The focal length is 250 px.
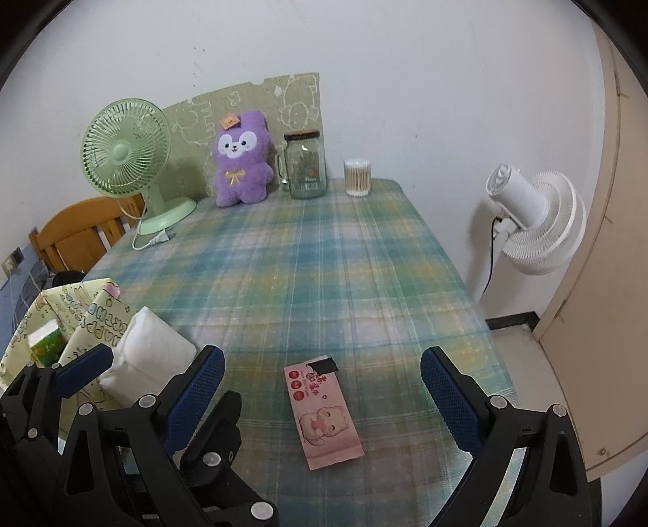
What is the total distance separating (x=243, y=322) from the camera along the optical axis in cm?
25.3

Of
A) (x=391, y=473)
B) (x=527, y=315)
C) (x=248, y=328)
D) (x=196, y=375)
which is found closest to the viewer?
(x=196, y=375)

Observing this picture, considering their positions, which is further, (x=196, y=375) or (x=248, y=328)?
(x=248, y=328)

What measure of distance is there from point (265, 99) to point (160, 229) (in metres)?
0.385

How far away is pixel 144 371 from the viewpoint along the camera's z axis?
157mm

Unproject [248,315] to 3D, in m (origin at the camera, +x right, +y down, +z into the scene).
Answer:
(-0.079, 0.039, 0.261)

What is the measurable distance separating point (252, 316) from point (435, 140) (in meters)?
0.584

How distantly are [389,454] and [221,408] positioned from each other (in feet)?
0.405

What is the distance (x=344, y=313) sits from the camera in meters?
0.253

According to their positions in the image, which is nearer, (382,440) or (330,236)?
(382,440)

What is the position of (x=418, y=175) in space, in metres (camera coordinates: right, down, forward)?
(0.250, -0.267, 0.572)

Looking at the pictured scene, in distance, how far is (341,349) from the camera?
21.9 cm

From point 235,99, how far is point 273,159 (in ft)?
0.610

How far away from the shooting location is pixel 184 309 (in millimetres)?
275

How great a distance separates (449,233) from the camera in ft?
2.215

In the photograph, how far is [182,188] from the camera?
58.8 cm

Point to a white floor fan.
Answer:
(535, 223)

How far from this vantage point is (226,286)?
30.3 centimetres
